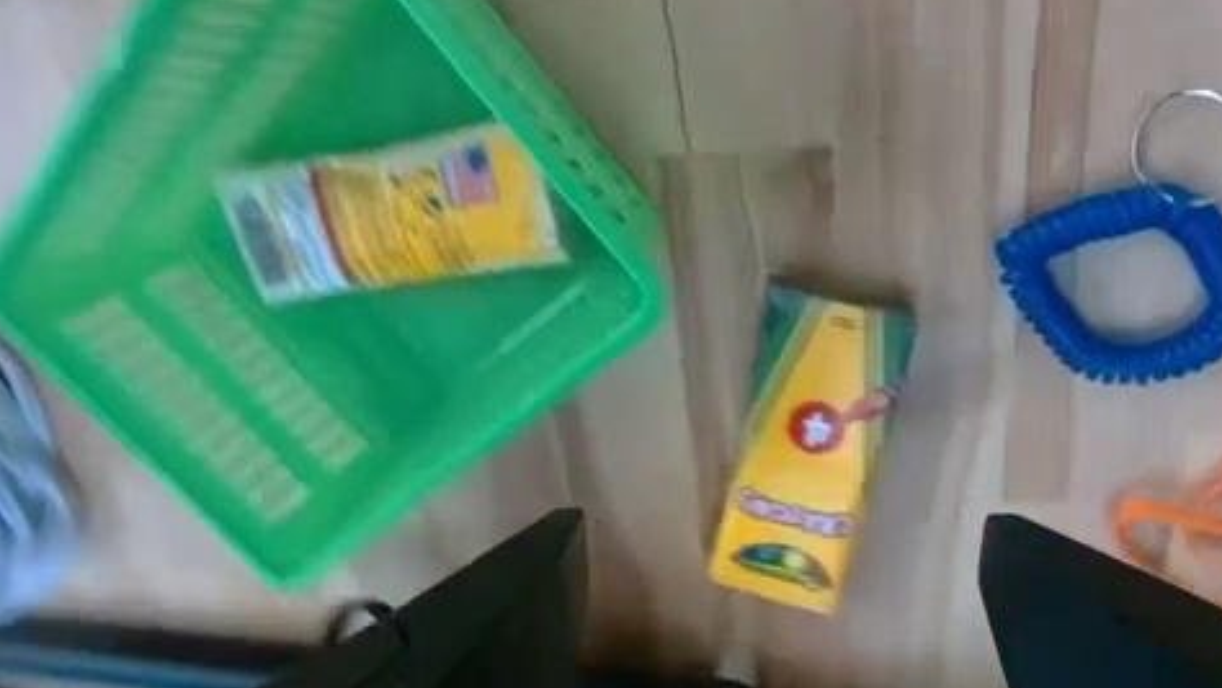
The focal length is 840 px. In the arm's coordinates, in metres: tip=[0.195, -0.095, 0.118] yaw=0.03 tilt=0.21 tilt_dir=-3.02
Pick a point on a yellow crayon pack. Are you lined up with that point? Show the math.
Yellow crayon pack: pixel (834, 356)
Going straight down, the gripper lands at: (835, 340)
Error right in the picture ≈ 0.000 m
Error up in the picture ≈ -0.004 m
Picture right, in the arm's axes = (cos(yaw), sin(yaw)) = (cos(0.03), sin(0.03)) = (1.000, 0.030)
Picture up, in the arm's axes = (-sin(yaw), cos(yaw)) = (-0.030, 1.000)
Move = error right × picture right + error up × picture up = 0.000 × (1.000, 0.030) + (-0.004) × (-0.030, 1.000) = (0.000, -0.004) m
Goal = tip + move = (0.195, -0.095) + (0.000, -0.004) = (0.195, -0.099) m
Distance to move = √(0.000² + (-0.004)²) = 0.004 m
Lined up (within 0.02 m)? 0.004 < 0.02, so yes
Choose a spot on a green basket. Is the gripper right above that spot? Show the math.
Green basket: pixel (305, 50)
Going straight down, the gripper lands at: (835, 340)
Error right in the picture ≈ -0.133 m
Error up in the picture ≈ 0.070 m
Picture right, in the arm's axes = (cos(yaw), sin(yaw)) = (cos(0.03), sin(0.03)) = (1.000, 0.030)
Picture up, in the arm's axes = (-sin(yaw), cos(yaw)) = (-0.030, 1.000)
Move = error right × picture right + error up × picture up = -0.133 × (1.000, 0.030) + 0.070 × (-0.030, 1.000) = (-0.135, 0.066) m
Goal = tip + move = (0.195, -0.095) + (-0.135, 0.066) = (0.060, -0.029) m
Distance to move = √((-0.135)² + 0.066²) = 0.150 m
Lined up (within 0.02 m)? 0.150 ≥ 0.02, so no
